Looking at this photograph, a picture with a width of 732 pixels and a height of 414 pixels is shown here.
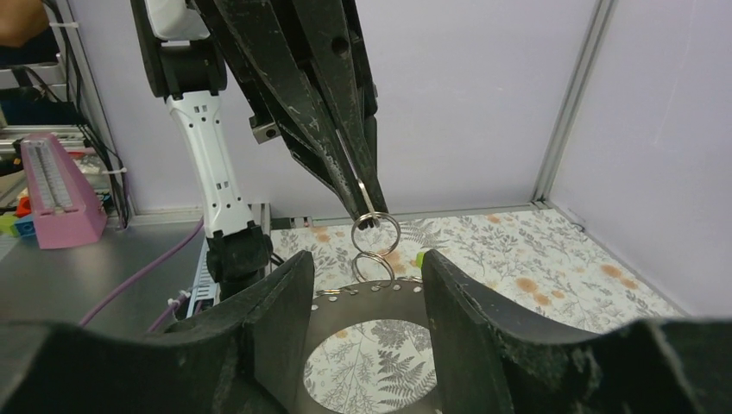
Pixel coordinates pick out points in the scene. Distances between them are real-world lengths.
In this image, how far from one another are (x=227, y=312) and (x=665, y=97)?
2.886ft

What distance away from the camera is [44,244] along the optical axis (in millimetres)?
688

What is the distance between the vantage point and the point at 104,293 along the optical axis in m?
0.610

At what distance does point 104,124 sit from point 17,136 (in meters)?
0.649

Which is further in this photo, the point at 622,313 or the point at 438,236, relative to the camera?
the point at 438,236

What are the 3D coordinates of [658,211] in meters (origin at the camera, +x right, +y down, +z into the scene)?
(0.565, 0.001, 0.723)

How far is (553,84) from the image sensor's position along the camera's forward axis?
878 millimetres

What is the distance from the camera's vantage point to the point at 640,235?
76.5 centimetres

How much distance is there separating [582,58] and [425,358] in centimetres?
75.4

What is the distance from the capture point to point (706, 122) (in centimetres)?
63.1

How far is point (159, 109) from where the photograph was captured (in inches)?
28.21

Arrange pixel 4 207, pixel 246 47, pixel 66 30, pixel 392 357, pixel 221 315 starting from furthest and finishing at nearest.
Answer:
pixel 4 207, pixel 66 30, pixel 392 357, pixel 246 47, pixel 221 315

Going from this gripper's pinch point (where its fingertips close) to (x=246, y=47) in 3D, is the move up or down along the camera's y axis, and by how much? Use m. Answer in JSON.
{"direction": "up", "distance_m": 0.090}

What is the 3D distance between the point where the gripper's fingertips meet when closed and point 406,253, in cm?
61.5

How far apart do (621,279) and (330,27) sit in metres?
0.795

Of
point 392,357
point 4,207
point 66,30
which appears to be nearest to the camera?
point 392,357

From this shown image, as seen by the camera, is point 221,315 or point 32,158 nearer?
point 221,315

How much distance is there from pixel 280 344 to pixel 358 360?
477 millimetres

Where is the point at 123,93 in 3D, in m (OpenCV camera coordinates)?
(-0.459, -0.219, 0.688)

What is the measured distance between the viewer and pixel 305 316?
0.126m

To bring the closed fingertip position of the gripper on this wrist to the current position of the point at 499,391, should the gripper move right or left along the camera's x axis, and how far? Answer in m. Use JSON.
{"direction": "right", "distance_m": 0.022}

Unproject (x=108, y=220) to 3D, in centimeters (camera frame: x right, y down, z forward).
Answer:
(-55.4, 1.9, 78.3)

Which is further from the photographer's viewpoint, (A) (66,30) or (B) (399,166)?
(B) (399,166)

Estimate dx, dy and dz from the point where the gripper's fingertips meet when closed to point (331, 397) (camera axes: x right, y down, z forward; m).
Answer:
(-0.050, 0.225, 0.336)

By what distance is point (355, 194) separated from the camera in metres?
0.175

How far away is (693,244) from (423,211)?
54.6 cm

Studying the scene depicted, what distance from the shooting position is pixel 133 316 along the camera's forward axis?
0.572m
